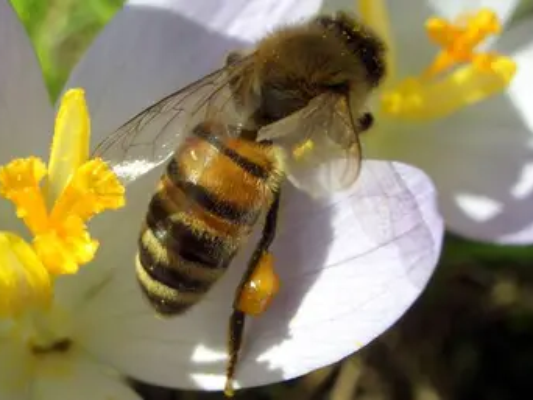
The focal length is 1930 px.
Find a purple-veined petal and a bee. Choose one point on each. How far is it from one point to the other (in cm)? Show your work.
Purple-veined petal: at (314, 298), depth ~ 7.3 cm
Bee: at (247, 159), depth ~ 7.3 cm
Offset in the image plane ~ 0.6 cm
Depth offset = 7.3 - 7.3 = 0.0 cm
Total distance = sqrt(offset in the image plane**2 + depth offset**2) = sqrt(0.6**2 + 0.0**2) = 0.6 cm
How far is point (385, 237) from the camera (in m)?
0.07
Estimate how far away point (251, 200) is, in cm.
7.3
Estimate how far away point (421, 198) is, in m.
0.07
